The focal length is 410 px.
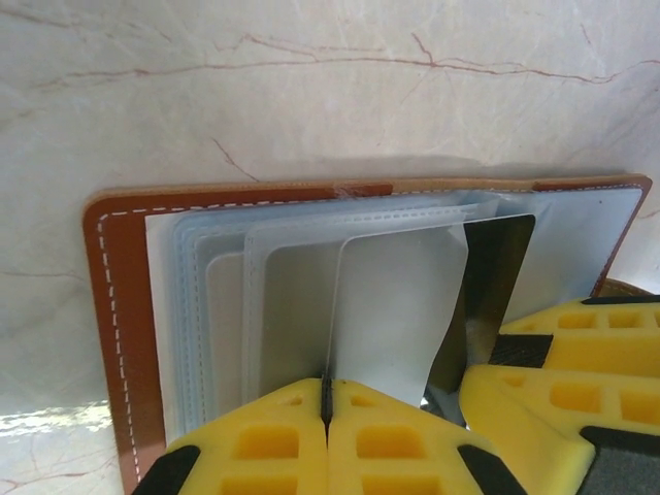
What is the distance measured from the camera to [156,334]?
0.077 m

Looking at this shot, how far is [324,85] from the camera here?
2.84 inches

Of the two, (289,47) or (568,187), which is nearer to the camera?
(289,47)

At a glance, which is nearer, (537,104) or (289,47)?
(289,47)

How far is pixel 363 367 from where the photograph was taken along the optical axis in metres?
0.100

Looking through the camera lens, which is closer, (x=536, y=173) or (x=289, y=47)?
(x=289, y=47)

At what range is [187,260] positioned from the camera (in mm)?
71

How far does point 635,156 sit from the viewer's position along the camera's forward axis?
128 mm

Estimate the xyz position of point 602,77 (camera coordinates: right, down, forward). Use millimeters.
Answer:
(72, -44, 104)

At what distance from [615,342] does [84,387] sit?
5.05 inches

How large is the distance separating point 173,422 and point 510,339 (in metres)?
0.095

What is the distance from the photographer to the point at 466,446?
61 mm

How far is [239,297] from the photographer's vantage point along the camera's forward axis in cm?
7.8

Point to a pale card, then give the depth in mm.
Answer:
(392, 310), 95 mm

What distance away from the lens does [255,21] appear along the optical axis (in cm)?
6.3

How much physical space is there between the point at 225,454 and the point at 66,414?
0.041 m

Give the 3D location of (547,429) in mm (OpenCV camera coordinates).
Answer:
(47, 38, 84)

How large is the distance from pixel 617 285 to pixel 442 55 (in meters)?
0.124
